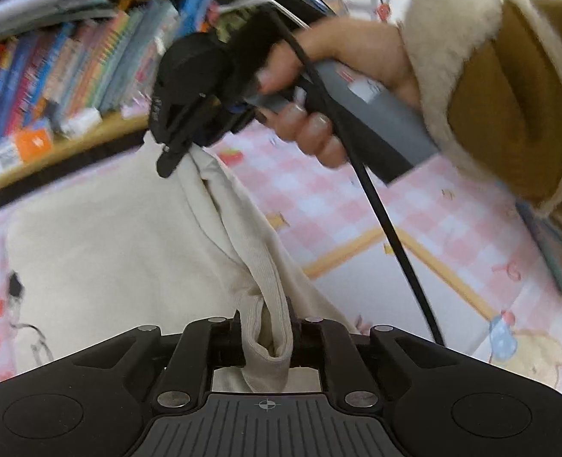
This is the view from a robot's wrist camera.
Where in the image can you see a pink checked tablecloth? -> (311, 198)
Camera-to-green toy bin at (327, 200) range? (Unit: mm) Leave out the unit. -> no green toy bin in view
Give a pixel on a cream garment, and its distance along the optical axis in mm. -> (109, 241), 261 mm
